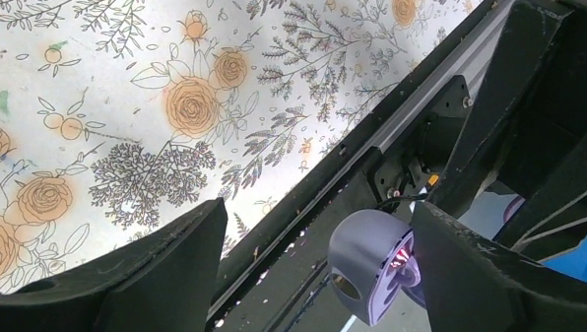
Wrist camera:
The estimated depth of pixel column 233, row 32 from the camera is 0.313 metres.
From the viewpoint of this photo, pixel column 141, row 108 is 0.279 metres away.
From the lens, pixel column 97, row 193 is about 0.269 metres away.
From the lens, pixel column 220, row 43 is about 0.308 metres away.
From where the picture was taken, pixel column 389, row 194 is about 0.442 metres away.
